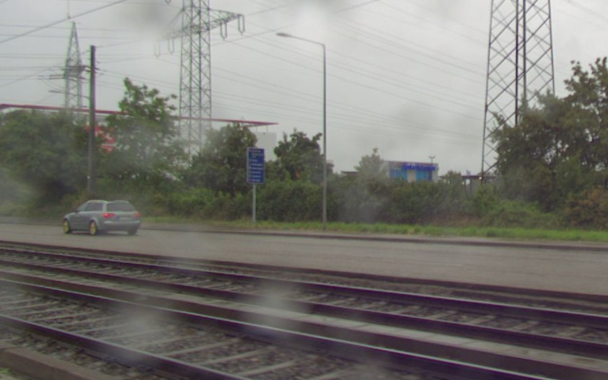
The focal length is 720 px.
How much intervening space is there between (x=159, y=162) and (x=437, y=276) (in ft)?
128

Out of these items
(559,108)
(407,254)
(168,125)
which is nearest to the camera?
(407,254)

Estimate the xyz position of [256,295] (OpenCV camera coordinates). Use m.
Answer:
(-0.74, 1.70, 12.28)

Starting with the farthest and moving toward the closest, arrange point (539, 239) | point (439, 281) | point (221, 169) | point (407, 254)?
point (221, 169) > point (539, 239) > point (407, 254) > point (439, 281)

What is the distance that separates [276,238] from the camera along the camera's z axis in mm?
31032

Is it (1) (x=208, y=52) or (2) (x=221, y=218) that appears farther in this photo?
(1) (x=208, y=52)

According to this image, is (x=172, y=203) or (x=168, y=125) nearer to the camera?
(x=172, y=203)

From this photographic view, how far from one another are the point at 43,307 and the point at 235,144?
3093 cm

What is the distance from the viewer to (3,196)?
66261 millimetres

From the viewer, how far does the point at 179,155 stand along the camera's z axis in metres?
52.3

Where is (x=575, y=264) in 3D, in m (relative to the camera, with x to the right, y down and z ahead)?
(6.44, 1.75, 16.40)

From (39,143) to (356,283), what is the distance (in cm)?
4749

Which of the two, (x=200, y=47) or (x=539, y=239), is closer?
(x=539, y=239)

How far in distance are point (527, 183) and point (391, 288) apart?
77.9 ft

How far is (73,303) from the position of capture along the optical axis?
11728 millimetres

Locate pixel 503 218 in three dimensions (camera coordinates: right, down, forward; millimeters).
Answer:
(8984, 1276, 31706)

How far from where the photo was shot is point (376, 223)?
35917 mm

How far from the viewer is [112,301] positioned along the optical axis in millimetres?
12114

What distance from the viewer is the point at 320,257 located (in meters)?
20.2

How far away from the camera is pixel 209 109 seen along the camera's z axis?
249ft

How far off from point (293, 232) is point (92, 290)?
22.4m

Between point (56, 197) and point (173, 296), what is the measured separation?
1851 inches

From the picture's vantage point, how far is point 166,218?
4744cm
